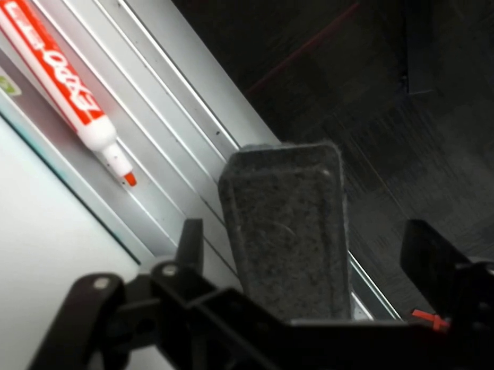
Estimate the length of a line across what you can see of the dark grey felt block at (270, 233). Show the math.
Physical size ~ 5.2 cm
Edges: (228, 236), (346, 230)
Size in pixels = sqrt((346 - 228)**2 + (236 - 230)**2) = 118 px
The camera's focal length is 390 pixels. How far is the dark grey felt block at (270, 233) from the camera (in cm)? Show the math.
Distance = focal length * physical size / size in pixels = 390 * 5.2 / 118 = 17.2 cm
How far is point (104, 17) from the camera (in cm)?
18.0
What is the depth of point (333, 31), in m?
1.166
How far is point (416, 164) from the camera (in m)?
1.277
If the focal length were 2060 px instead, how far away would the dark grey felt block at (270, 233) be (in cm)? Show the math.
Distance = focal length * physical size / size in pixels = 2060 * 5.2 / 118 = 90.8 cm
